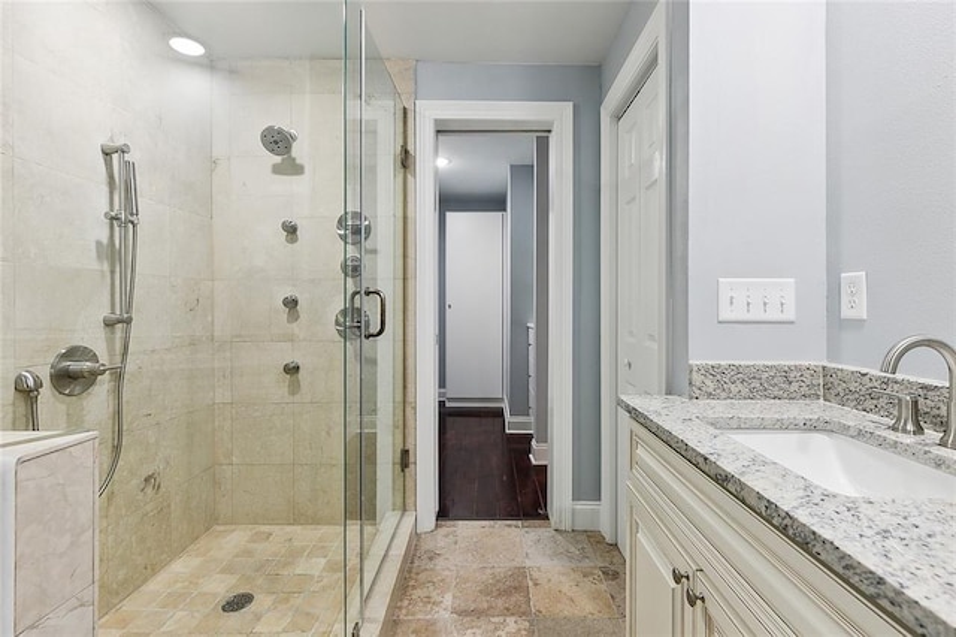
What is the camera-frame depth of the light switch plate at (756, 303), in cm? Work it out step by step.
Edge pixels: (717, 300), (795, 300)
Physical size across the view ~ 21.8 cm
Apparent size = 795 - 717 = 78 px
Focal length ~ 480 px
Depth = focal length * physical size / apparent size = 480 * 21.8 / 78 = 134.2 cm
